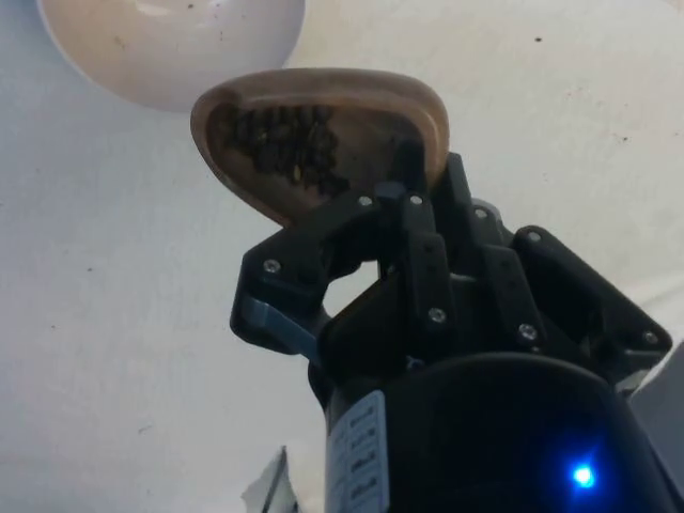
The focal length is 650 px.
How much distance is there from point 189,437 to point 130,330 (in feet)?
0.59

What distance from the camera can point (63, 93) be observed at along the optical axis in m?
0.37

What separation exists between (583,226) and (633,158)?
0.07 m

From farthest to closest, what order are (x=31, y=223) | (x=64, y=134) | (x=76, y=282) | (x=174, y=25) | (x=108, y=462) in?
1. (x=108, y=462)
2. (x=76, y=282)
3. (x=31, y=223)
4. (x=64, y=134)
5. (x=174, y=25)

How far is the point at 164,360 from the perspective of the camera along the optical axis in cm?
56.2

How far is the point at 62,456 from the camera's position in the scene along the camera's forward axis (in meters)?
0.64

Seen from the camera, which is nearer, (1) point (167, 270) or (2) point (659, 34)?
(2) point (659, 34)

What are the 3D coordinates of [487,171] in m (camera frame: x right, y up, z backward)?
(0.105, 0.071, -0.477)

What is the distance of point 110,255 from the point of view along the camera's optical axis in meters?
0.46

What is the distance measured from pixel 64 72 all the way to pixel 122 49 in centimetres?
5.7

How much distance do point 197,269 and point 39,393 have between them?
0.641 feet

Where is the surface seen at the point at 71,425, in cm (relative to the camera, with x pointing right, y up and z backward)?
(-25.1, -14.5, -60.2)

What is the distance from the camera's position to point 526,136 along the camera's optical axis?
18.13 inches

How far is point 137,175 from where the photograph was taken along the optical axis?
418 millimetres

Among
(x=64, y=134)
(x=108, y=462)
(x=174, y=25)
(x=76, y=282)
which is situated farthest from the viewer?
(x=108, y=462)

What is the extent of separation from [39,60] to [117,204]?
0.349ft

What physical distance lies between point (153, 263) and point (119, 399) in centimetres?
17.7

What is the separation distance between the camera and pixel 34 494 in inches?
26.60

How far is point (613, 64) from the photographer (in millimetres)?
430

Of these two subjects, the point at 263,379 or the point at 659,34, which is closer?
the point at 659,34

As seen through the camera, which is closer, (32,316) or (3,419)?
(32,316)

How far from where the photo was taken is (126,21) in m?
0.33

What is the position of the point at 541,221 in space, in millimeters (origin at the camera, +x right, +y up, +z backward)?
(161, 38, -531)
